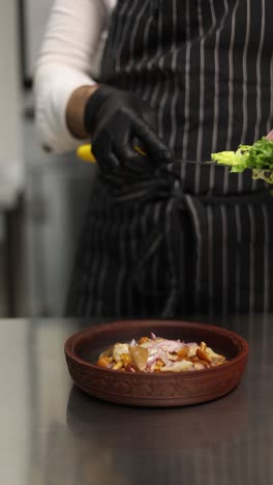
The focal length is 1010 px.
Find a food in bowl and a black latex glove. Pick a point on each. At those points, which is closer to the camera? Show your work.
Food in bowl: at (159, 355), depth: about 114.0 cm
Black latex glove: at (123, 132), depth: about 135.8 cm
Comparison: 114.0 < 135.8
Closer: food in bowl
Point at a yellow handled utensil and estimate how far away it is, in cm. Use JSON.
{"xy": [91, 157], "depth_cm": 146.8}
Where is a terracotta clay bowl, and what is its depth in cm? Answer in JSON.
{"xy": [155, 382], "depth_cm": 108.5}
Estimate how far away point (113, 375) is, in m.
1.09
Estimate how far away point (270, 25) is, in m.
1.47
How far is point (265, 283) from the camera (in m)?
1.52
